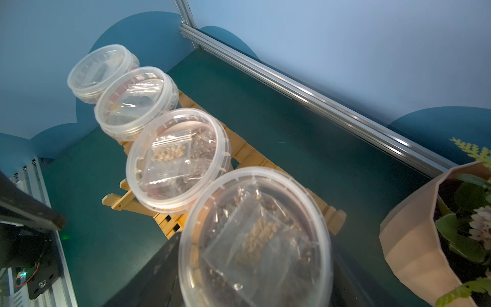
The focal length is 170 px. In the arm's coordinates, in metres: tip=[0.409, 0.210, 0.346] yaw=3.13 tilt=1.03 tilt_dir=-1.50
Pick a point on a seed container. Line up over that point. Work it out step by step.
Seed container: pixel (255, 239)
Spot straight below the gripper: (246, 242)
Gap right in the picture: about 0.005 m
Gap up in the picture: about 0.000 m
Picture right, in the arm's axes = (cos(yaw), sin(yaw)) = (cos(3.13), sin(3.13)) = (-1.000, 0.012)
Picture up, in the arm's axes = (-sin(yaw), cos(yaw)) = (-0.012, -1.000)
Move = gap right * picture right + gap up * picture up = 0.005 * (-1.000, 0.012) + 0.000 * (-0.012, -1.000) = (-0.005, 0.000) m
New position = tip + move = (0.409, 0.210) + (-0.005, 0.000) = (0.404, 0.210) m
Distance to move = sqrt((-0.005)^2 + 0.000^2) = 0.005 m
Lined up before the move (within 0.02 m)? 0.005 < 0.02, so yes
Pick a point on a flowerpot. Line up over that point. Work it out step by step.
Flowerpot: pixel (412, 239)
Spot straight below the gripper: (246, 242)
Gap right in the picture: about 0.208 m
Gap up in the picture: about 0.016 m
Picture right, in the arm's axes = (cos(yaw), sin(yaw)) = (cos(3.13), sin(3.13)) = (-1.000, 0.012)
Picture up, in the arm's axes = (-sin(yaw), cos(yaw)) = (-0.012, -1.000)
Move = gap right * picture right + gap up * picture up = 0.208 * (-1.000, 0.012) + 0.016 * (-0.012, -1.000) = (-0.208, -0.014) m
New position = tip + move = (0.409, 0.210) + (-0.208, -0.014) = (0.201, 0.196) m
Distance to move = sqrt((-0.208)^2 + (-0.014)^2) = 0.208 m
Lined up before the move (within 0.02 m)? 0.208 >= 0.02, so no
